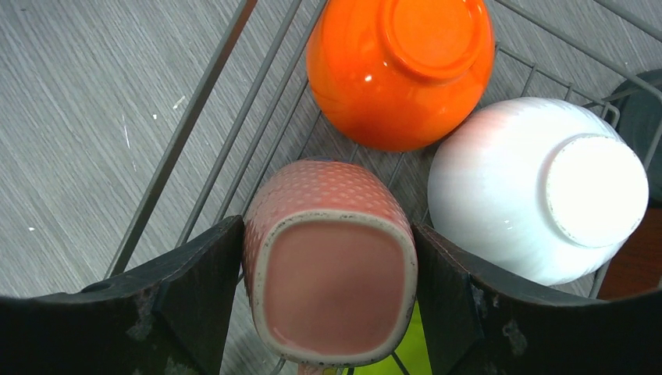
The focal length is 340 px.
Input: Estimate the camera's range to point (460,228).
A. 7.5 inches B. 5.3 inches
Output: A. 7.5 inches
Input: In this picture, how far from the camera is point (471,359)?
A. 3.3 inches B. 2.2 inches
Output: A. 3.3 inches
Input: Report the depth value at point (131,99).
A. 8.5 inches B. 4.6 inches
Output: A. 8.5 inches
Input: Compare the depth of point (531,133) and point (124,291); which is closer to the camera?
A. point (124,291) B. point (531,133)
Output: A. point (124,291)
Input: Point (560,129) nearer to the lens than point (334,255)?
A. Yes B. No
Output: B. No
